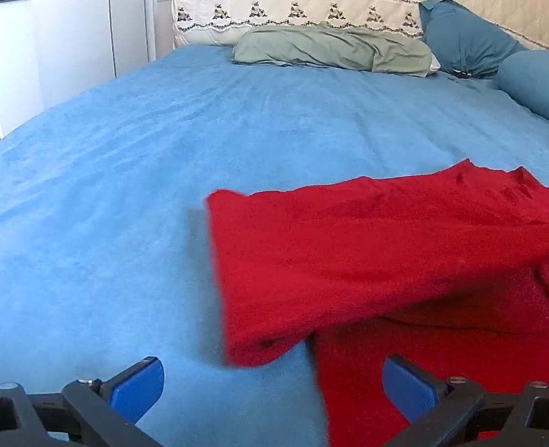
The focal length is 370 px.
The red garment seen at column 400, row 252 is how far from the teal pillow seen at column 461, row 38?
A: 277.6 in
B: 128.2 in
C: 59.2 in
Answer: C
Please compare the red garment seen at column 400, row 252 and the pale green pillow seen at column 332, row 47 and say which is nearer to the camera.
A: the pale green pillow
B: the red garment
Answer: B
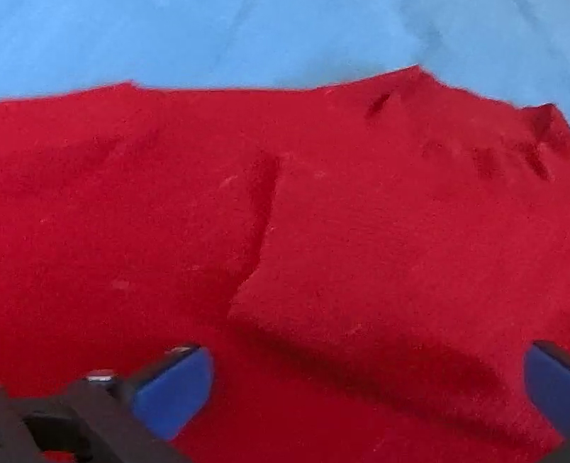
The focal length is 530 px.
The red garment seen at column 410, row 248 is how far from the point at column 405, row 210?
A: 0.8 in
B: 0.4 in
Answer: A
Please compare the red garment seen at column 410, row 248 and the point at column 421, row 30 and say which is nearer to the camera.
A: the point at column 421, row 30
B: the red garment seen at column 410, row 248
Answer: B
